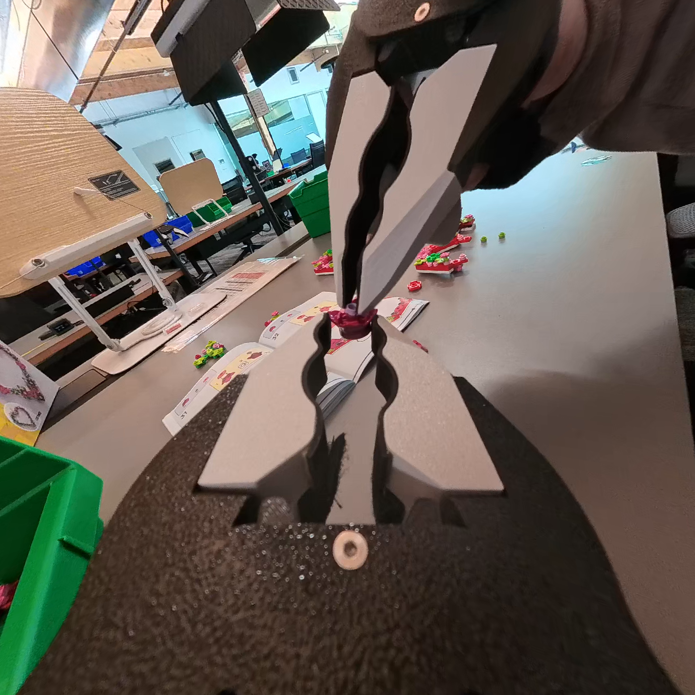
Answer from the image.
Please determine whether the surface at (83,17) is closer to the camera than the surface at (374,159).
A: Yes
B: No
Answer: B
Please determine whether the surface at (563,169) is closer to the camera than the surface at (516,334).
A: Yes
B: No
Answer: B
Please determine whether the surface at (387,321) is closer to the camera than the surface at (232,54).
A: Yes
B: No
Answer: A
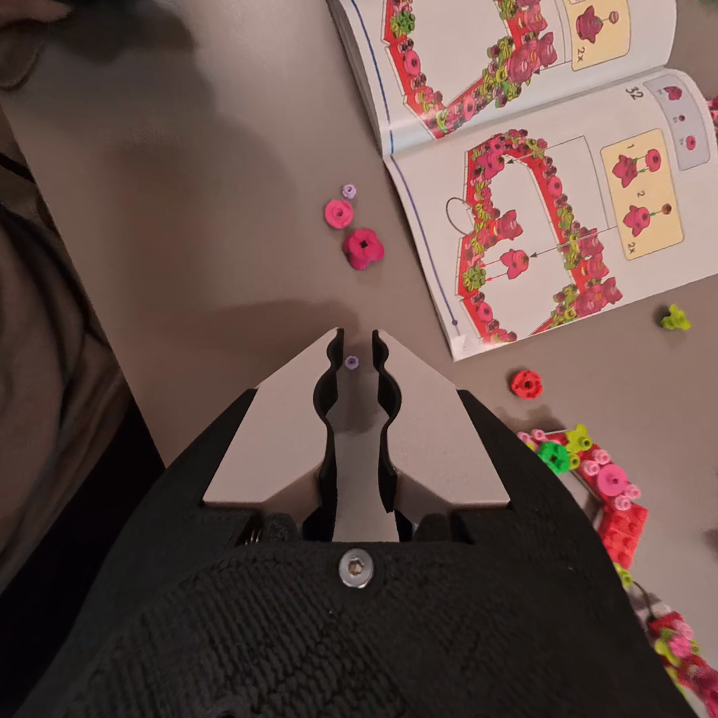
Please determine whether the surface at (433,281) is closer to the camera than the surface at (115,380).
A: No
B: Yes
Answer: B
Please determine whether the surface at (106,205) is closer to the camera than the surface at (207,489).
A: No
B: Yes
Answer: A
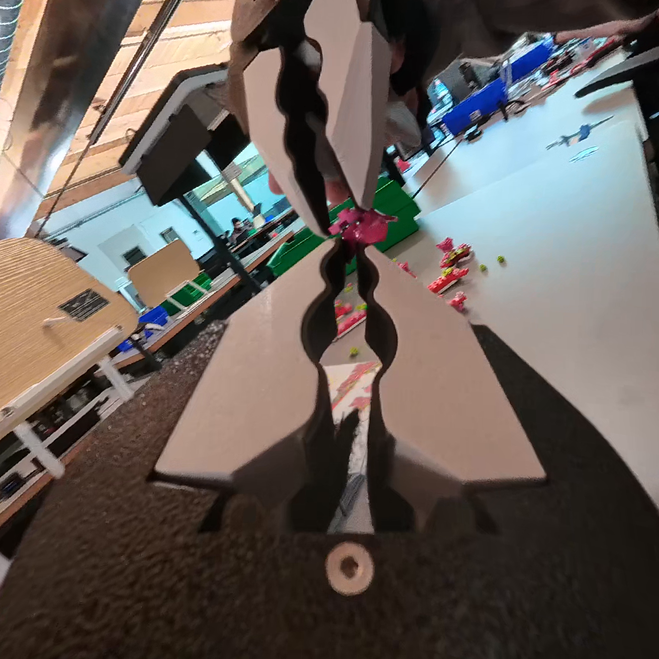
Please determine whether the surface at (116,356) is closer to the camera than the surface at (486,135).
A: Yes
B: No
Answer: B
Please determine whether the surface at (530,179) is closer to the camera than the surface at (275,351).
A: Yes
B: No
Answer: B
